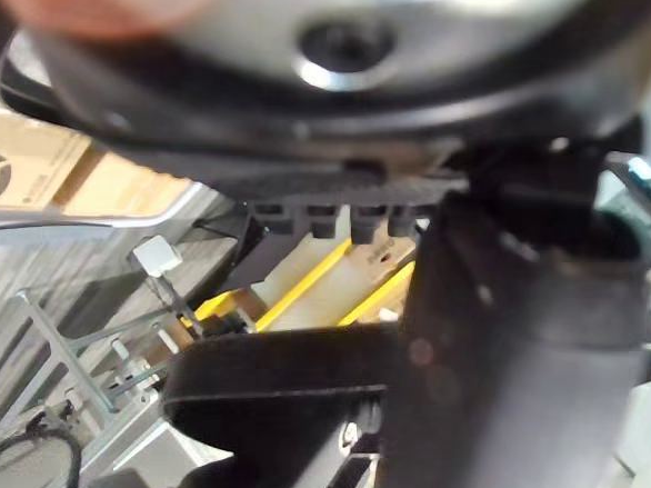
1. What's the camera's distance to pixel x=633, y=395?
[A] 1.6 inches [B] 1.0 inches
A
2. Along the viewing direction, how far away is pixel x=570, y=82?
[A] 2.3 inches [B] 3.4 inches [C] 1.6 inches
C
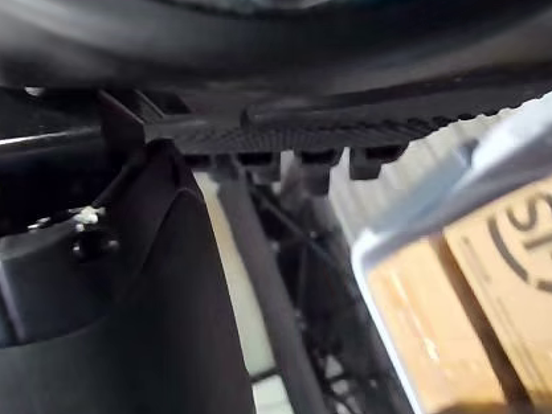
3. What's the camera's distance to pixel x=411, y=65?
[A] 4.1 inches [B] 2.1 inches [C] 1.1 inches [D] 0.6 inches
B
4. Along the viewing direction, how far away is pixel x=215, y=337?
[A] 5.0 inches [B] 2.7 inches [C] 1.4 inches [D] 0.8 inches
B
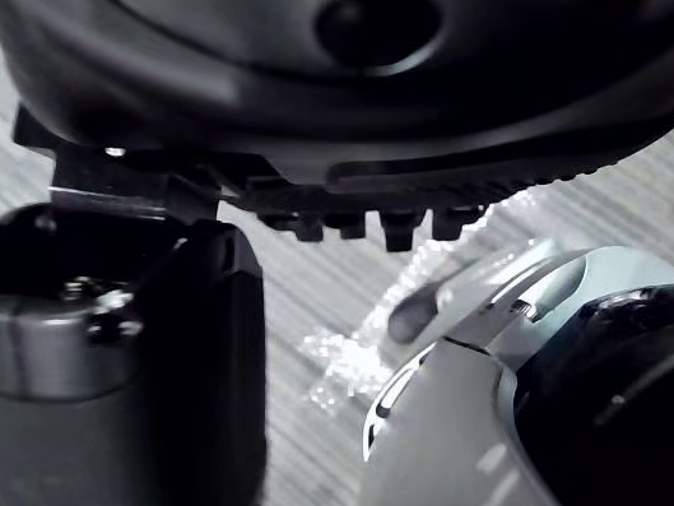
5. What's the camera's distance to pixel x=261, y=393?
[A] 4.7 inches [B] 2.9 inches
B
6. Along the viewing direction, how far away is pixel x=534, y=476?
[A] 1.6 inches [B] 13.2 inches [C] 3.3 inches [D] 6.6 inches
C
